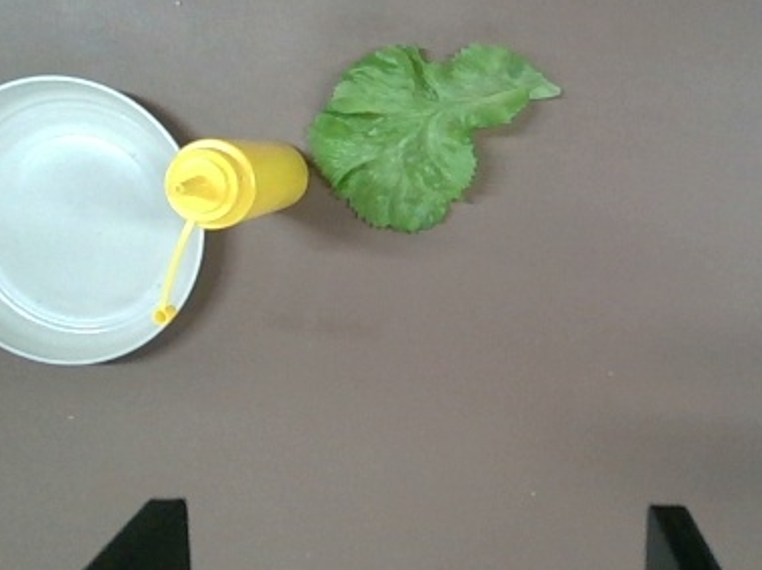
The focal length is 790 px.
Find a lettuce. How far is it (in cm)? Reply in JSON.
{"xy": [411, 134], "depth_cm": 53.3}
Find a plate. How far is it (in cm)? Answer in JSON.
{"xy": [29, 223], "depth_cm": 55.2}
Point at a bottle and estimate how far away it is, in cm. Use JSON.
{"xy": [239, 176], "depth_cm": 40.8}
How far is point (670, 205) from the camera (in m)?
0.545
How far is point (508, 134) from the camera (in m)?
0.543
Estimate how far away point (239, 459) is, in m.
0.575
